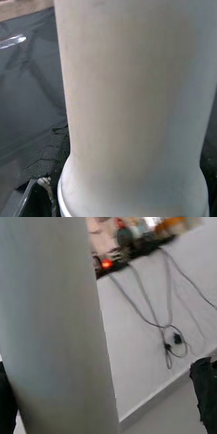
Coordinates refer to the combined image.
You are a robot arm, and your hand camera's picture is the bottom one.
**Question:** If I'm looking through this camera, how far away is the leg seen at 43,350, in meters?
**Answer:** 0.073 meters

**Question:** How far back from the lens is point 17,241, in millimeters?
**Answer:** 64 millimeters

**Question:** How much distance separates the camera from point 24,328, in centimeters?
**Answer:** 7.1 centimeters

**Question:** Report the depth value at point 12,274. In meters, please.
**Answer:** 0.066 meters

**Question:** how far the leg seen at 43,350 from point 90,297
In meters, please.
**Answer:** 0.021 meters

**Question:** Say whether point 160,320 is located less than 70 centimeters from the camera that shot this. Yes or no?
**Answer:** no

